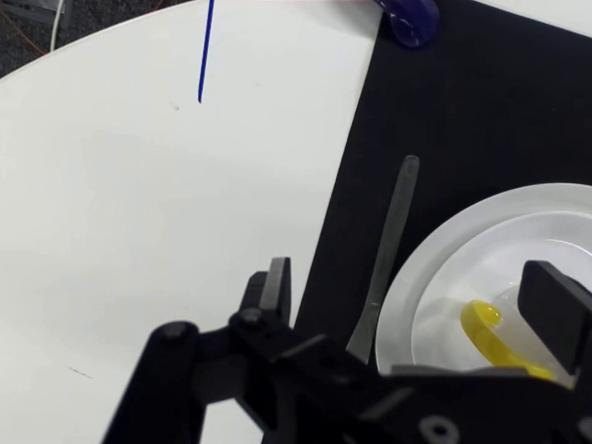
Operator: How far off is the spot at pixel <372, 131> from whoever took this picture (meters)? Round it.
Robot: It's roughly 0.29 meters from the lens.
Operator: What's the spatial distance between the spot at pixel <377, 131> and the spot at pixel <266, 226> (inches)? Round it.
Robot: It's about 4 inches.
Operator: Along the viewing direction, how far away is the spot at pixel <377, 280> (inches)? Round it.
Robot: 13 inches from the camera.
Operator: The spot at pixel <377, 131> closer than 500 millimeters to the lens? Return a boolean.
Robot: true
